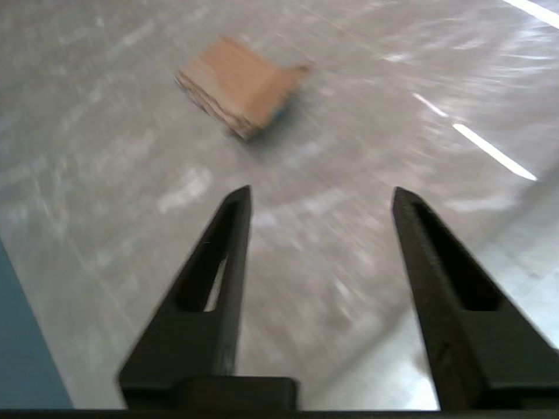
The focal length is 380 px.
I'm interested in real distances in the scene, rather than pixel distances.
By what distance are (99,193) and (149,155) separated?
4.3 cm

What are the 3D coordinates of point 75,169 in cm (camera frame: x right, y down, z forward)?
(-14.9, -2.9, 28.2)

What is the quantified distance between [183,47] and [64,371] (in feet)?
0.82

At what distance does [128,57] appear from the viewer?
0.33 meters

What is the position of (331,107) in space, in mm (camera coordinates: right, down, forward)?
(35, -69, 259)

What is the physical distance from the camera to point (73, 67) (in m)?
0.34

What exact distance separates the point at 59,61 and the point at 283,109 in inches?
8.69

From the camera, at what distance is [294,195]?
0.774 feet

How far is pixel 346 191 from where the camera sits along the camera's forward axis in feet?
0.75

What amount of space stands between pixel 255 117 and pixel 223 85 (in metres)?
0.05

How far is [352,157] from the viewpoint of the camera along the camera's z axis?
0.24 meters

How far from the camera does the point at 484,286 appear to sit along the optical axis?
0.09m

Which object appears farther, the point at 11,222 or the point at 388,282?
the point at 11,222

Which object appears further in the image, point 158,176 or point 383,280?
point 158,176

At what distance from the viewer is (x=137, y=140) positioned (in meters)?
0.28

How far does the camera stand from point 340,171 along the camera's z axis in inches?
9.32

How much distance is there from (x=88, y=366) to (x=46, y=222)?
0.11 metres

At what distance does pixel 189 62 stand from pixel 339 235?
19.1 cm

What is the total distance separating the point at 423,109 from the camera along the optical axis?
244 millimetres

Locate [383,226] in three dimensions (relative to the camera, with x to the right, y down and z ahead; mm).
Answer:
(59, 10, 216)

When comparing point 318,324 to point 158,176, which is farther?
point 158,176
